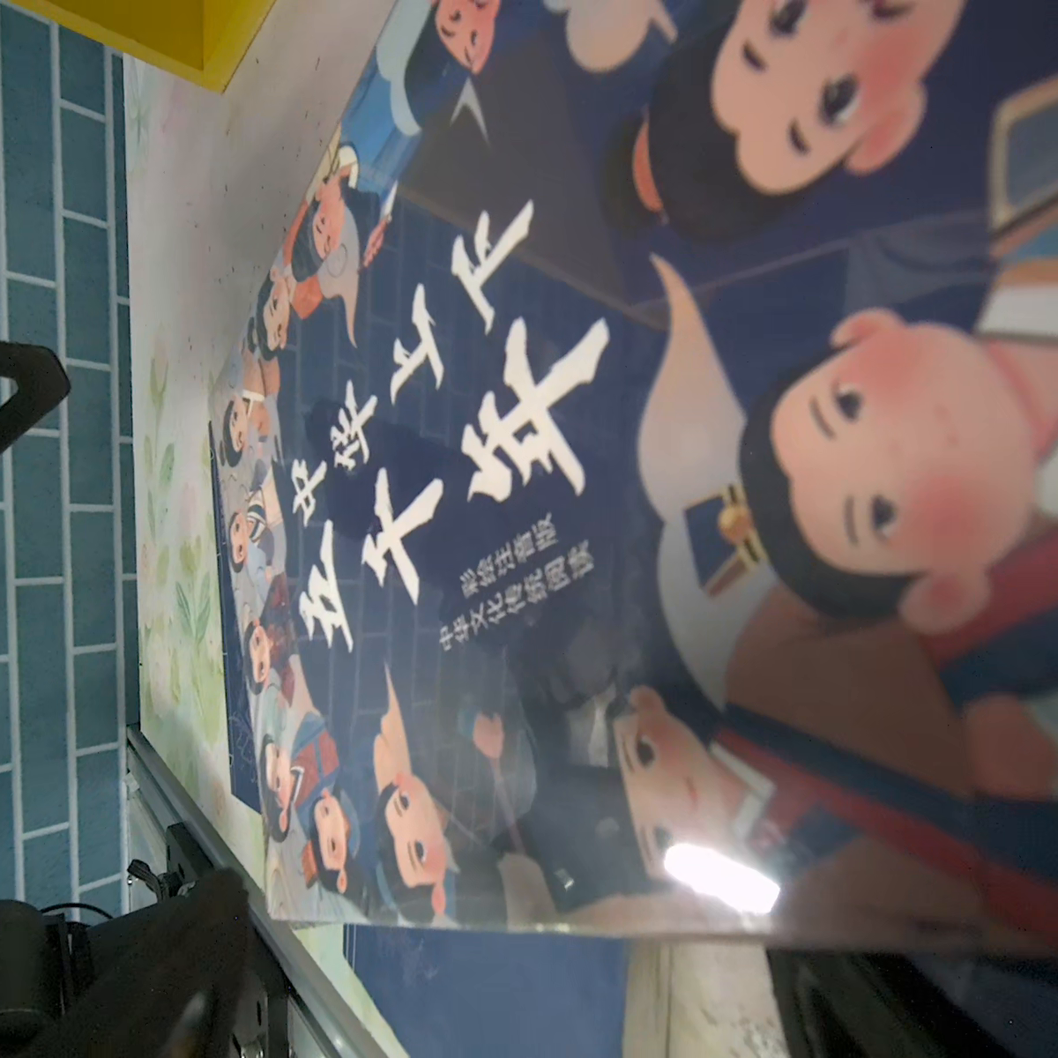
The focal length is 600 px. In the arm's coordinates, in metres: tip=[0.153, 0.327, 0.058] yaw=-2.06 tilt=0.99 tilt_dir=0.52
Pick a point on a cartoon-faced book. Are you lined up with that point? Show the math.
Cartoon-faced book: pixel (550, 459)
Spot straight below the gripper: (543, 872)
Offset right in the picture: about 0.003 m
Offset up in the picture: about 0.064 m
Picture right, in the arm's axes = (cos(yaw), sin(yaw)) = (cos(-2.06), sin(-2.06)) = (-0.470, -0.883)
Picture up, in the arm's axes = (-sin(yaw), cos(yaw)) = (0.883, -0.470)
Move = offset right * picture right + offset up * picture up = 0.003 * (-0.470, -0.883) + 0.064 * (0.883, -0.470) = (0.055, -0.033) m
New position = tip + move = (0.153, 0.327) + (0.055, -0.033) = (0.208, 0.294) m
Distance to move = sqrt(0.055^2 + (-0.033)^2) = 0.064 m
Lined up (within 0.02 m)? 0.064 >= 0.02, so no
